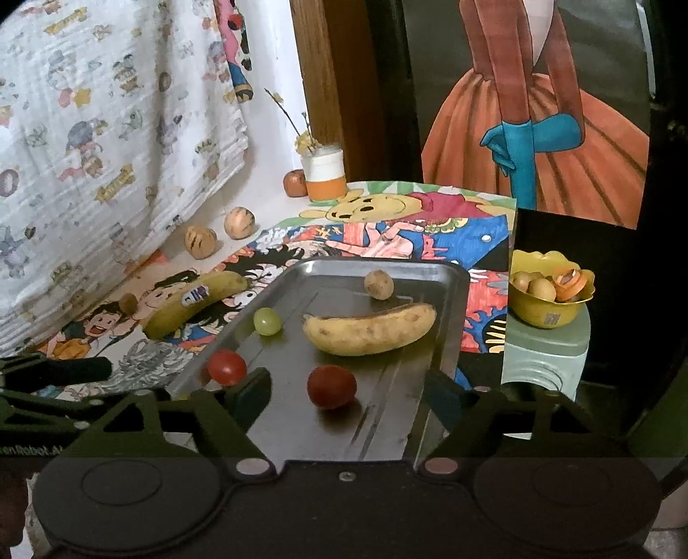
Looking at a transparency of this image from the side where it reads correctly, is the metal tray at column 451, row 301 to the right or left? Answer in JSON. Answer: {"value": "right"}
Suppose you skip the dark red tomato at column 331, row 385 except when it is nearer the camera than the stickered banana at column 193, row 301. Do you skip the dark red tomato at column 331, row 385? Answer in JSON. Answer: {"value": "no"}
Which side should I shove the stickered banana at column 193, row 301 from, left or right, so it slides out of the frame across the more distant side edge? Answer in JSON. Answer: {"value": "left"}
If you nudge a selection box from the dark red tomato at column 331, row 385 to the stickered banana at column 193, row 301 on this image using arrow keys, do you press right or left? Answer in JSON. Answer: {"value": "left"}
Suppose the lens is sharp at the distance of the small brown round fruit at column 379, row 284. Is the dark red tomato at column 331, row 385 blurry from being in front of the focus or behind the focus? Answer in JSON. Answer: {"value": "in front of the focus"}
